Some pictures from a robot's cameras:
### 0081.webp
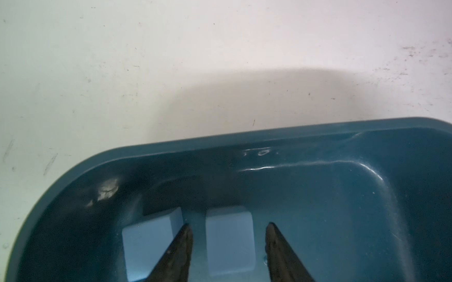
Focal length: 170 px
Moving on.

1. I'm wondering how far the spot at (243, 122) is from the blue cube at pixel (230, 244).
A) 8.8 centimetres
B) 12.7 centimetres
A
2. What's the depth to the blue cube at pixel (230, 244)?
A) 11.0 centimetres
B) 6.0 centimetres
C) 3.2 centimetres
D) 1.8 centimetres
A
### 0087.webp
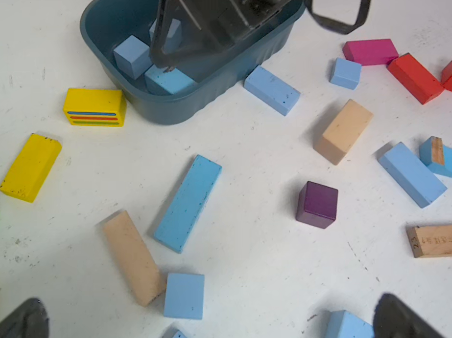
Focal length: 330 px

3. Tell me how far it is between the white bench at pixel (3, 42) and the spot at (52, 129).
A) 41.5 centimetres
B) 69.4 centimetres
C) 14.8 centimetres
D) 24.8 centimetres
C
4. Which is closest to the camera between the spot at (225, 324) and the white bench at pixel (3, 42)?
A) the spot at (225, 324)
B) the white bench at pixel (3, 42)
A
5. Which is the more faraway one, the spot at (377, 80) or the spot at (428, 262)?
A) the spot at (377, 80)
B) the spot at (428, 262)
A
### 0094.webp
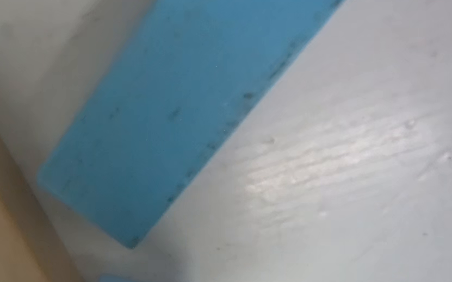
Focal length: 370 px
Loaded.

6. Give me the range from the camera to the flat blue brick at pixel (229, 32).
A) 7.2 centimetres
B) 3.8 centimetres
A
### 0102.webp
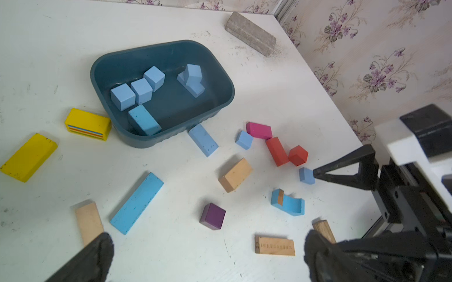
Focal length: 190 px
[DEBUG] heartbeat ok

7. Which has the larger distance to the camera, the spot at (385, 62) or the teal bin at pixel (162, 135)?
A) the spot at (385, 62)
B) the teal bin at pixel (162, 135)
A
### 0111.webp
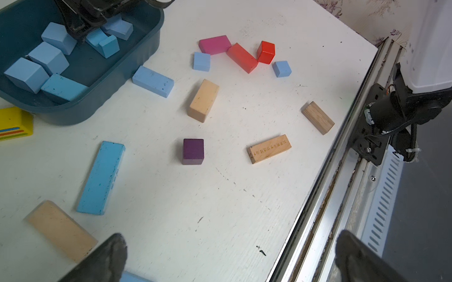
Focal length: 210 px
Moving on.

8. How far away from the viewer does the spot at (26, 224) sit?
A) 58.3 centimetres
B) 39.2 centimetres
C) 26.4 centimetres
C
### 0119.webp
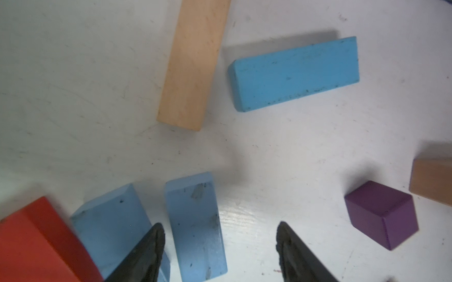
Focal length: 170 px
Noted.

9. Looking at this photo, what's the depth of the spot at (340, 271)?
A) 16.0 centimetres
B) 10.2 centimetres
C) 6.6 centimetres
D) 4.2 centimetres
A
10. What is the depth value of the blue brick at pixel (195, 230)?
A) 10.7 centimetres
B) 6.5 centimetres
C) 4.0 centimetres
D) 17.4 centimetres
A
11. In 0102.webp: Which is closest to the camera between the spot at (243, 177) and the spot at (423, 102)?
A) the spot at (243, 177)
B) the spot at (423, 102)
A
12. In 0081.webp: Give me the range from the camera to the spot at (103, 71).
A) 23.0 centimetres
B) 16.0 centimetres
B
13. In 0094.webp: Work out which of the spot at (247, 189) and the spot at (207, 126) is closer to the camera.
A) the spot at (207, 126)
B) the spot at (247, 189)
A
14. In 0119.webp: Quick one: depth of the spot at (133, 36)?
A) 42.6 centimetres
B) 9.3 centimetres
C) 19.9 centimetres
B
